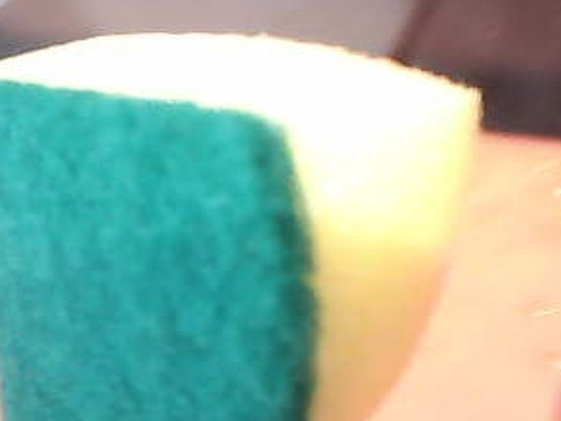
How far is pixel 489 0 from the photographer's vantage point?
482mm

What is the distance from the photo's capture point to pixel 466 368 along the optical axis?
344mm

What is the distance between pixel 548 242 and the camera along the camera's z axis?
0.366 metres

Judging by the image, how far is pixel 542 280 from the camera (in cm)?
35.6

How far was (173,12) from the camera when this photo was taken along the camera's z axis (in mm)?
591

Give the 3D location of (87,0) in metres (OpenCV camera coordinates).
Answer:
(-0.143, -0.155, 0.642)

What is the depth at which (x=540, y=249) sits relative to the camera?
36.5 cm

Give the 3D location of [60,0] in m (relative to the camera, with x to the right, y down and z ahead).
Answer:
(-0.166, -0.158, 0.656)

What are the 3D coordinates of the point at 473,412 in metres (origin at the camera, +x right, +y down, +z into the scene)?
(0.072, 0.075, 0.331)

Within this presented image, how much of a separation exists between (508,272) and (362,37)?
193mm

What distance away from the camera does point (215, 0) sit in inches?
22.97

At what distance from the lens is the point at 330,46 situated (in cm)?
50.6

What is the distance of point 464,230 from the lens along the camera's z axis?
1.267 ft
